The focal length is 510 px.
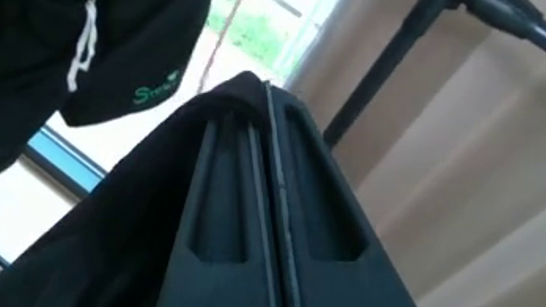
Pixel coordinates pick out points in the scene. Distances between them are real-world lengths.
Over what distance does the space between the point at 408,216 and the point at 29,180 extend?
110.2 cm

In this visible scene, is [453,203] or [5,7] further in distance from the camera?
[453,203]

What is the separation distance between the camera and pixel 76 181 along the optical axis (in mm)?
1422

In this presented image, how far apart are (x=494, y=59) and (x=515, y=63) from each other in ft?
0.085

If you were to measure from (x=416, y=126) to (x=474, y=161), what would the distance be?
0.098 metres

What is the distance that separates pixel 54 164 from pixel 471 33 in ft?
3.891

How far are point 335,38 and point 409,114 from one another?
0.155 metres

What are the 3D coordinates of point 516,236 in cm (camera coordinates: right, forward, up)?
(33.9, 75.1, -11.5)

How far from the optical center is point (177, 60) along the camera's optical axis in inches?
32.99

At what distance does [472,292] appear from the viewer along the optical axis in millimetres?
844

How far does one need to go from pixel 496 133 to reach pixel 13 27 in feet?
2.145

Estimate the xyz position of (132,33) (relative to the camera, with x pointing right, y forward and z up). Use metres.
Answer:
(-0.197, 0.701, 0.169)

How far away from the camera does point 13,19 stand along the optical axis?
22.53 inches

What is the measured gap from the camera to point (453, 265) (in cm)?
83.4

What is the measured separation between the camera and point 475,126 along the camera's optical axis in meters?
0.749

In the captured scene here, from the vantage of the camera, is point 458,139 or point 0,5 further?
point 458,139

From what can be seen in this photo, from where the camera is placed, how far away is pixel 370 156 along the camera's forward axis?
32.46 inches

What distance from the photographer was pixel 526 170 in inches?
28.51

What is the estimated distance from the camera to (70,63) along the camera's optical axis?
2.239ft

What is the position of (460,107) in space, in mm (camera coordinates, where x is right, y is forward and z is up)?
(260, 734, 64)
